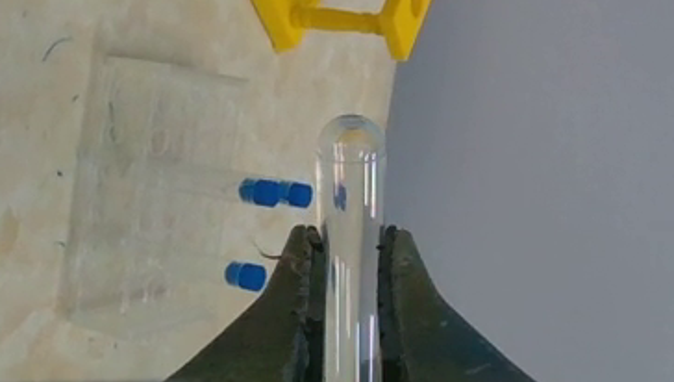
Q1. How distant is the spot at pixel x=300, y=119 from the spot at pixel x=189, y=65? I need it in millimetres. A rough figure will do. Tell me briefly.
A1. They're about 147 millimeters apart.

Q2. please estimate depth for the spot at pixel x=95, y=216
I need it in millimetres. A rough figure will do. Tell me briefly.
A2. Roughly 400 millimeters from the viewpoint.

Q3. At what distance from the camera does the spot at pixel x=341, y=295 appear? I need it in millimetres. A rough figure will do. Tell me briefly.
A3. 103 millimeters, roughly.

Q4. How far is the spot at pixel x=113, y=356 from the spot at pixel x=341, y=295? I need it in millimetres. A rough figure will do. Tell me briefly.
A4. roughly 360 millimeters

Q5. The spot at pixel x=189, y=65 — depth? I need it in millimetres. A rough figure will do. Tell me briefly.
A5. 449 millimeters.

